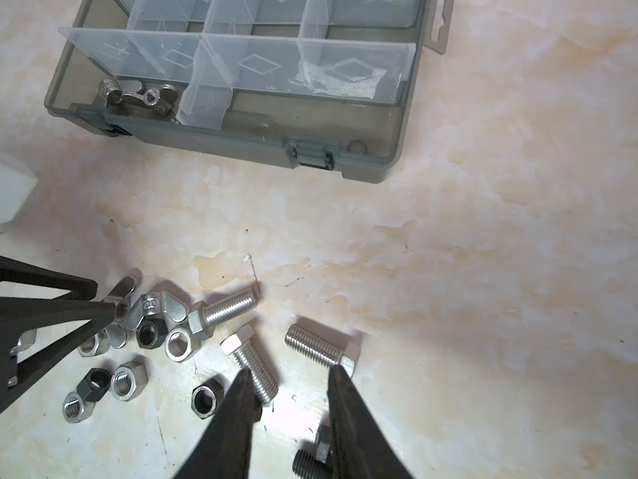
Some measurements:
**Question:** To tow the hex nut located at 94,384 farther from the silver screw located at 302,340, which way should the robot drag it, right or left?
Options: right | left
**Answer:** left

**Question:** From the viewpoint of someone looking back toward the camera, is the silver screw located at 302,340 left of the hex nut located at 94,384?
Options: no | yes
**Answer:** yes

